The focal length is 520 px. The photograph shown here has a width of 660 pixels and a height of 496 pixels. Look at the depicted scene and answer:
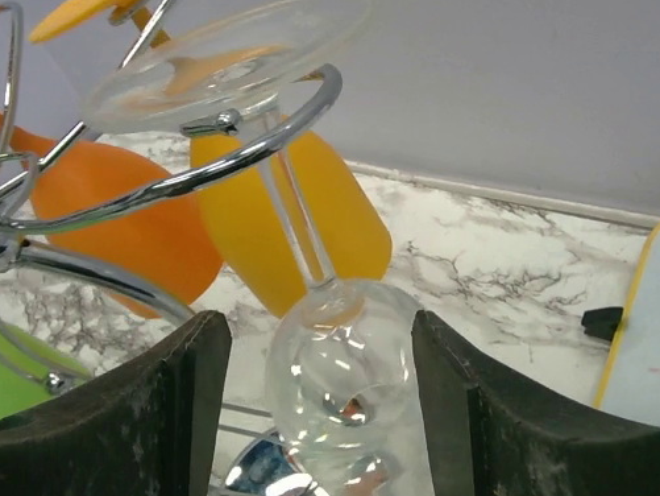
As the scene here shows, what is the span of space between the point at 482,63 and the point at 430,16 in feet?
0.200

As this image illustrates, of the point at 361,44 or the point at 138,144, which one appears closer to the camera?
the point at 361,44

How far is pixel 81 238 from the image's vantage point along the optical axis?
25.9 centimetres

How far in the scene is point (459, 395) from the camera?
3.52 inches

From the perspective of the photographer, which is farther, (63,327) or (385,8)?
(63,327)

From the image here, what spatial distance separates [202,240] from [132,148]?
0.640 meters

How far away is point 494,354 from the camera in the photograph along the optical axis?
1.378 feet

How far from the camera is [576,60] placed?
0.401 metres

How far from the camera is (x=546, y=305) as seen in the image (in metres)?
0.434

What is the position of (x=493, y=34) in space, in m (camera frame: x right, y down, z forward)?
(0.134, -0.175, 0.421)

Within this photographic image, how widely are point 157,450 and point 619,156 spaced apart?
468mm

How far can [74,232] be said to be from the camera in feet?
0.845

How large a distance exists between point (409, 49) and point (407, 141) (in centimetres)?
11.8

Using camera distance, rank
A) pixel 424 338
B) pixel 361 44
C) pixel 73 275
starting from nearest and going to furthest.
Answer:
pixel 424 338, pixel 73 275, pixel 361 44

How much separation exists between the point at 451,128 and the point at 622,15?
7.51 inches

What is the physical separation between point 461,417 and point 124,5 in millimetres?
175

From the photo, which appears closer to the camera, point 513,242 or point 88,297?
point 513,242

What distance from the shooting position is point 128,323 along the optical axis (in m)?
0.574

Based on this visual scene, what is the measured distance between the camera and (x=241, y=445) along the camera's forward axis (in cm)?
43.4

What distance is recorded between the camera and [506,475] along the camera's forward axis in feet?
0.212

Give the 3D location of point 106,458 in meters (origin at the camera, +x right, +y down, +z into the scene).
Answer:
(-0.032, 0.030, 0.072)

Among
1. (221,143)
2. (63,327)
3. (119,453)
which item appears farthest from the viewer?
(63,327)

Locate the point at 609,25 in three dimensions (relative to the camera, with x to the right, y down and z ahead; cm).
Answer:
(20.2, -16.1, 36.9)
